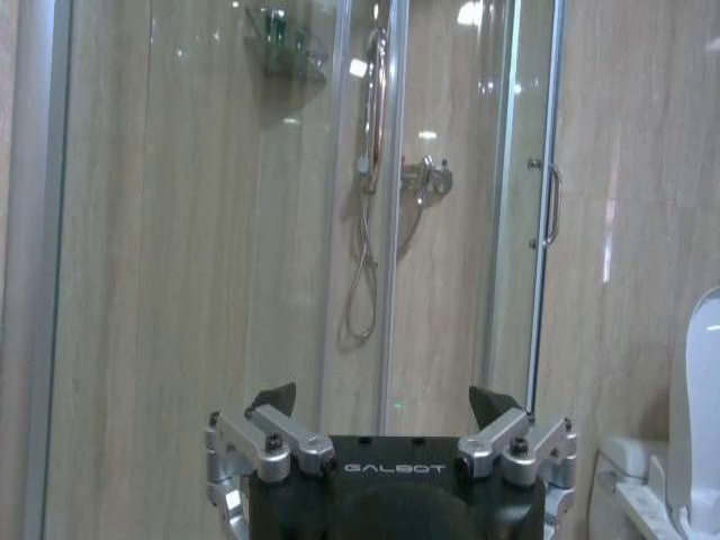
How much farther from the camera is the surface at (x=559, y=338) than the surface at (x=642, y=466)? Reply in plain English. Depth-wise, the surface at (x=559, y=338) exceeds the surface at (x=642, y=466) by 18.2 centimetres.
Is the distance from the camera to the surface at (x=674, y=363) smaller than the distance from the camera to the surface at (x=29, y=64)? Reply YES or NO. NO
Give the depth of the surface at (x=230, y=65) relative to the camera. Reply in plain English. From the lens, the surface at (x=230, y=65) is about 97.5 centimetres away.
How far does the camera sit from the surface at (x=428, y=269)? Reply in plain English. In this image, the depth of the surface at (x=428, y=269) is roughly 125.7 centimetres.
Distance of the surface at (x=245, y=136) from the lens? Reply in plain English. The distance between the lens and the surface at (x=245, y=136) is 111.4 centimetres.
